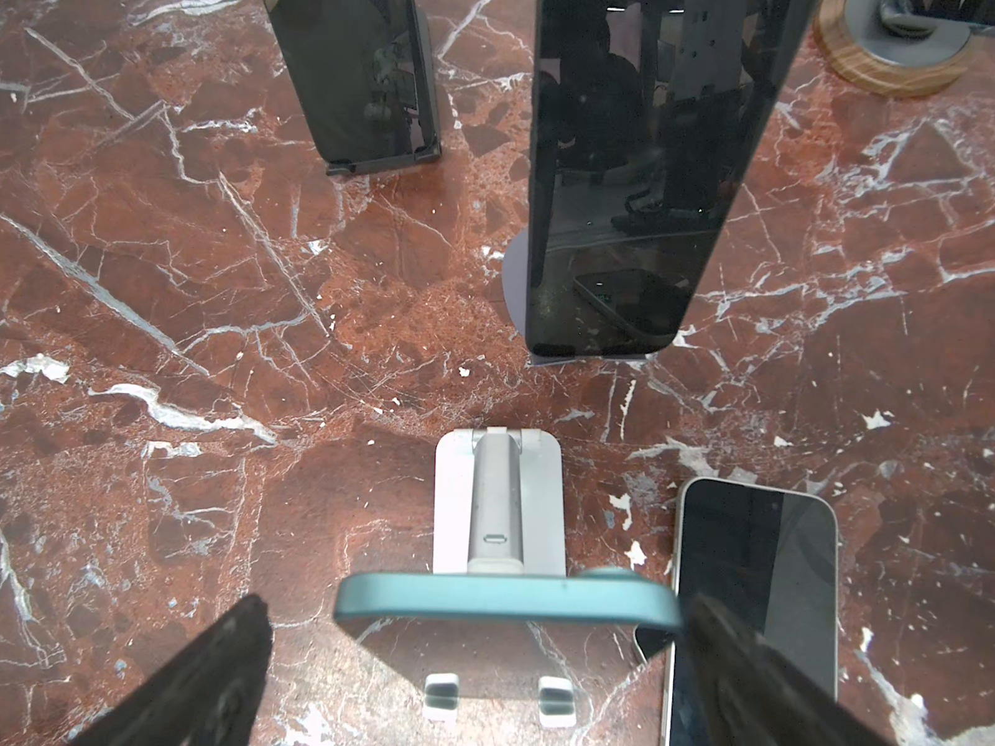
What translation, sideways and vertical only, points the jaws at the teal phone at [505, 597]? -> right by 0.7 cm, then up by 1.7 cm
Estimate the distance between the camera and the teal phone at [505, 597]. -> 7.9 cm
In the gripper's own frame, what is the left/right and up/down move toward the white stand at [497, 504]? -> right by 1.3 cm, then down by 3.8 cm
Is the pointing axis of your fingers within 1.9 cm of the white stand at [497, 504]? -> no
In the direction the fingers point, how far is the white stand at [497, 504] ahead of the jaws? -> 7.4 cm
